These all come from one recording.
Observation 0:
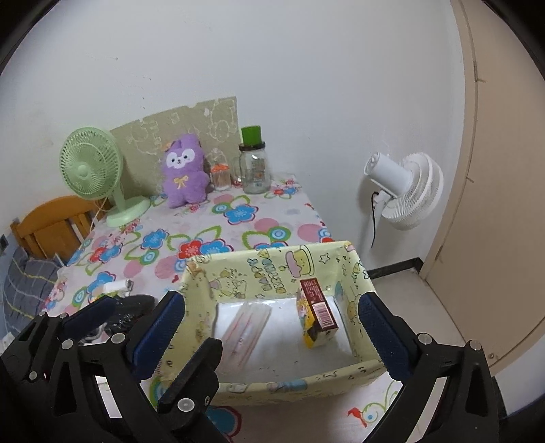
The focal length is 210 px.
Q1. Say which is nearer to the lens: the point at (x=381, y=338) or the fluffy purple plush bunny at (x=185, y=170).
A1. the point at (x=381, y=338)

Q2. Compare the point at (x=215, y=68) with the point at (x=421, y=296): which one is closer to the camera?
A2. the point at (x=215, y=68)

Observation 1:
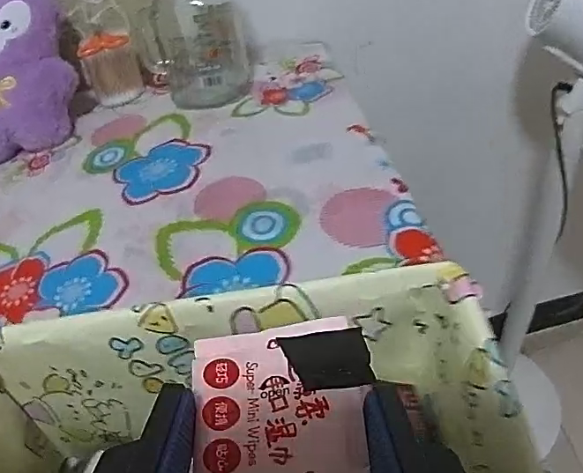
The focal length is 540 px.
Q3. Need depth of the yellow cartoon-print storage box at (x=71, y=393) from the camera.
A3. 0.194 metres

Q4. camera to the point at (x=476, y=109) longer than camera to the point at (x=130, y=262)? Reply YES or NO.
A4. YES

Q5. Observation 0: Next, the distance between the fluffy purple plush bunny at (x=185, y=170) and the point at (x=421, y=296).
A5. 1.399 metres

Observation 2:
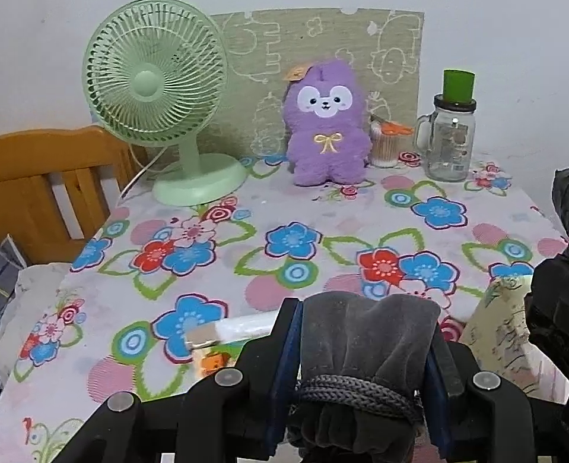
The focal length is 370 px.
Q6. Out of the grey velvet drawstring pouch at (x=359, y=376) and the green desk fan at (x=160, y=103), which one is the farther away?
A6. the green desk fan

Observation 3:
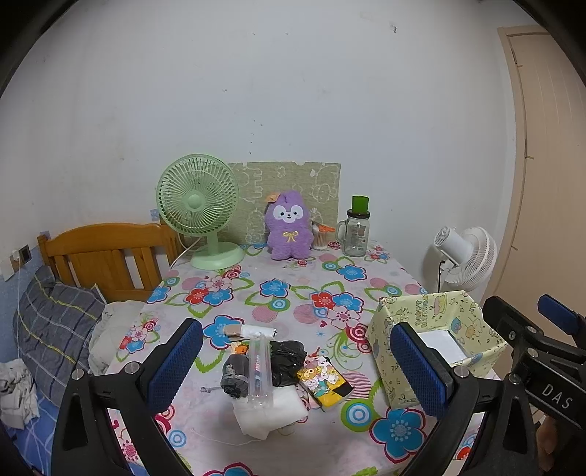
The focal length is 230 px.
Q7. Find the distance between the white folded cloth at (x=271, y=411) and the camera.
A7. 0.238 metres

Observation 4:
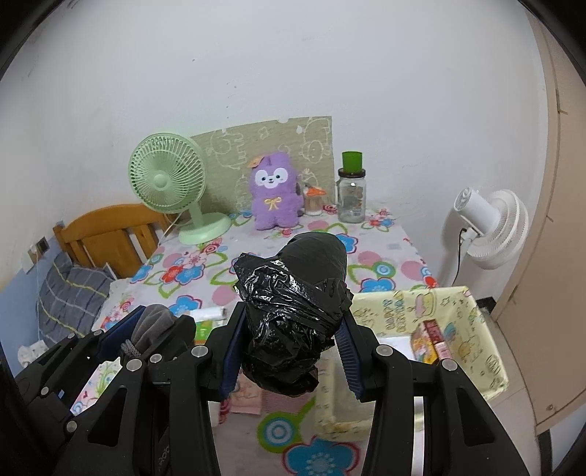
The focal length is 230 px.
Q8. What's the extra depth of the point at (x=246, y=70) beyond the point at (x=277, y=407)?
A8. 0.249 metres

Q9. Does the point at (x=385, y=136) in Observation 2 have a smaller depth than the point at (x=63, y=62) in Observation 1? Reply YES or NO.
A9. NO

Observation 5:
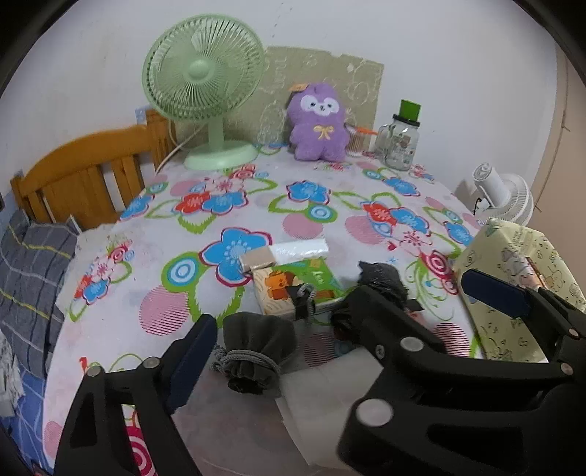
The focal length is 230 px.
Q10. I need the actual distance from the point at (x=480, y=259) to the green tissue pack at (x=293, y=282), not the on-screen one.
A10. 0.209 metres

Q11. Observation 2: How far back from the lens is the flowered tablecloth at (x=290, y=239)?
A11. 0.482 metres

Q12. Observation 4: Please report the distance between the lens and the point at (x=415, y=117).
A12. 0.531 metres

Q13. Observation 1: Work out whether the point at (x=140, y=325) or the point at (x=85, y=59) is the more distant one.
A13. the point at (x=85, y=59)

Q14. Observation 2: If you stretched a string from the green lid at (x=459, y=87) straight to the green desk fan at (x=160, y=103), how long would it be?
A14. 0.448 metres

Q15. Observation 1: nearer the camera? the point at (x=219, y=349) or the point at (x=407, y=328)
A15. the point at (x=219, y=349)

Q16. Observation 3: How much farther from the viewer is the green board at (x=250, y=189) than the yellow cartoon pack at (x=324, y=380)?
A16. 0.450 metres

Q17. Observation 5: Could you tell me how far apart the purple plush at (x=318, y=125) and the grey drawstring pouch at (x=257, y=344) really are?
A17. 0.463 metres

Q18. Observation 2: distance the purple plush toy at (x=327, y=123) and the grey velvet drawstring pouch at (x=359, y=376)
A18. 0.522 metres

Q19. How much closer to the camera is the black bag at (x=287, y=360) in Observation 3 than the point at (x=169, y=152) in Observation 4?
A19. 0.129 metres

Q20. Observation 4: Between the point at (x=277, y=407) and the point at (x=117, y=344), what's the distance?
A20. 0.212 metres

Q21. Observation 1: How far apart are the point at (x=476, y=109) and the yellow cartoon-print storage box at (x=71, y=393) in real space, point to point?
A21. 0.686 metres

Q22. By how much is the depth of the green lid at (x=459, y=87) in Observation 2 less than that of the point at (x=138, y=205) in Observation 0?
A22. 0.075 metres

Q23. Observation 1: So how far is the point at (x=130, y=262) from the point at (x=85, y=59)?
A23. 0.283 metres

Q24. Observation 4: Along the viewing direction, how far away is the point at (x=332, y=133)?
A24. 0.594 metres

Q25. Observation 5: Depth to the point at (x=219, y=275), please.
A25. 0.225 metres

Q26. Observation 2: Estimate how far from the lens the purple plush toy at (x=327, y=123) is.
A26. 0.565 metres

